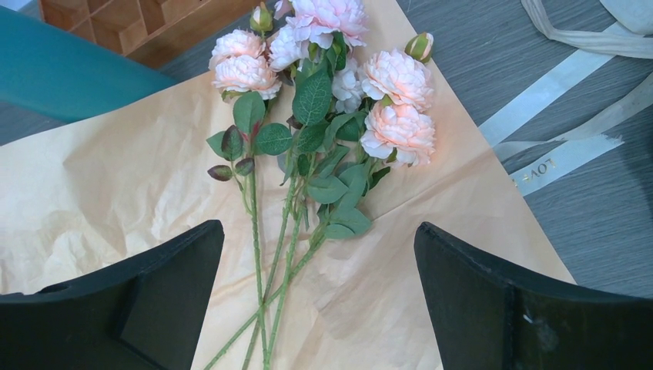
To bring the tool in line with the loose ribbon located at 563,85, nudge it right.
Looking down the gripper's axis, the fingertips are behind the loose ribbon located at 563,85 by 19.2 centimeters.
